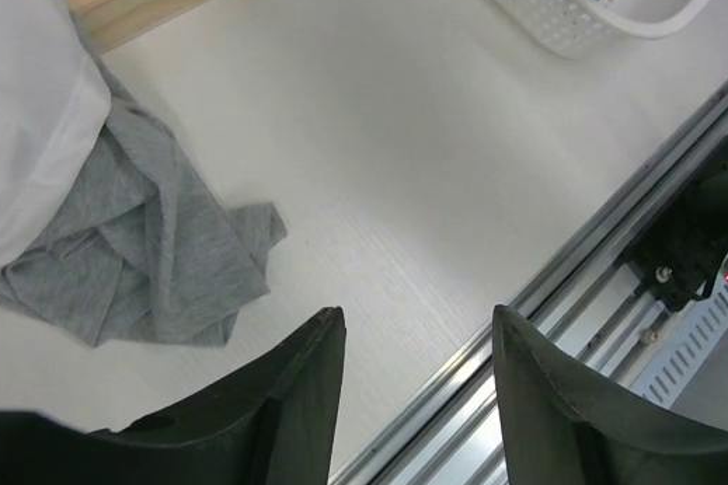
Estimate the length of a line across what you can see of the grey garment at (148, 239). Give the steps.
Actual span ~ 12.0 cm
Endpoints: (92, 345), (190, 162)
Span in pixels = sqrt((190 - 92)**2 + (345 - 162)**2) = 208 px
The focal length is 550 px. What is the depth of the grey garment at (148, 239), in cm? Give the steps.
Distance from the camera = focal length * actual span / span in pixels = 550 * 12.0 / 208 = 31.7 cm
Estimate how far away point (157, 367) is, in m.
0.32
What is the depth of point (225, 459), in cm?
6.2
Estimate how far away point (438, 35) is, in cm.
43.6
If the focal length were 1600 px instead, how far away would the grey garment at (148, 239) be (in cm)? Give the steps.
Distance from the camera = focal length * actual span / span in pixels = 1600 * 12.0 / 208 = 92.3 cm
